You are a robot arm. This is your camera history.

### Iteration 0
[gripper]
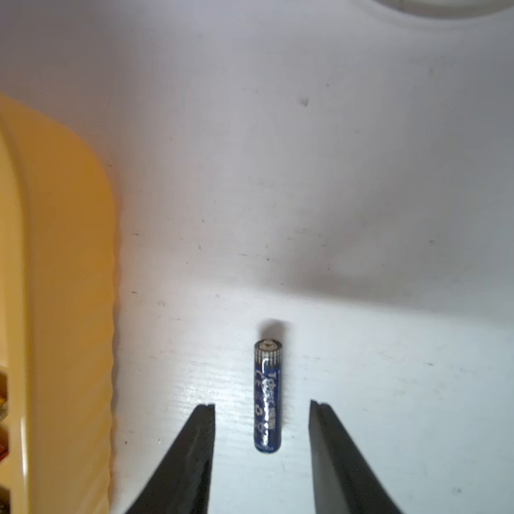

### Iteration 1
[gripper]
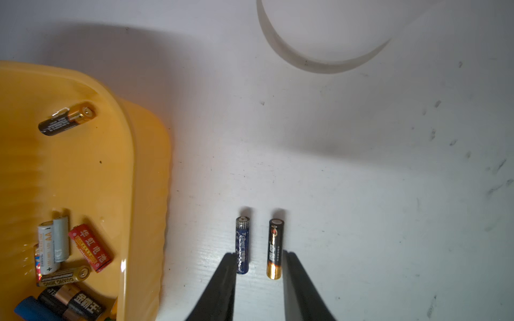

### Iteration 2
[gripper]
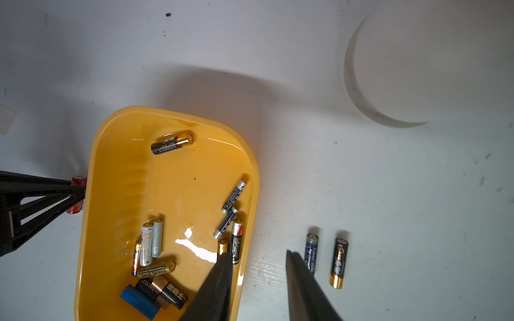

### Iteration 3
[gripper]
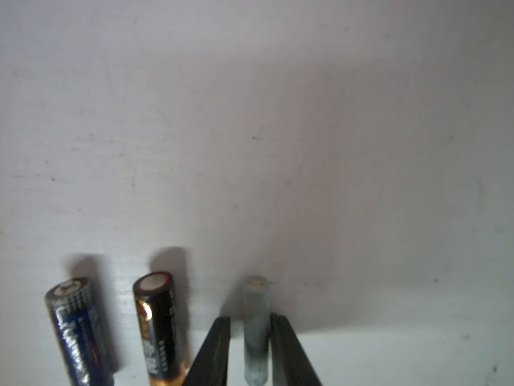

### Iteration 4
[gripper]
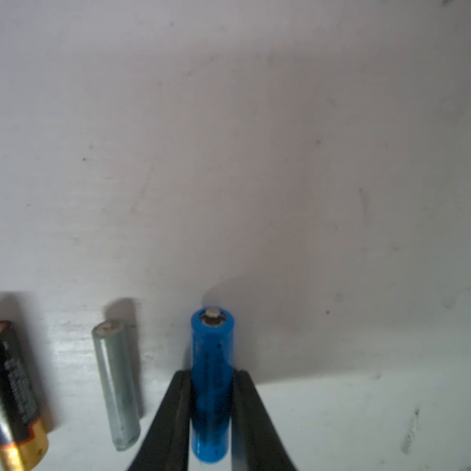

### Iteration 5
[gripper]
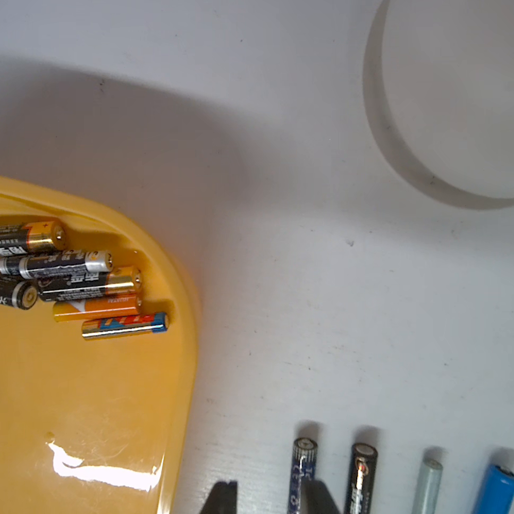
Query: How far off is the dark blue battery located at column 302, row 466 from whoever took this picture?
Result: About 18.8 cm
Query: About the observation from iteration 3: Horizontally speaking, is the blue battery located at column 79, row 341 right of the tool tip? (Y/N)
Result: N
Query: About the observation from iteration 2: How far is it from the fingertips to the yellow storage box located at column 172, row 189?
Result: About 17.3 cm
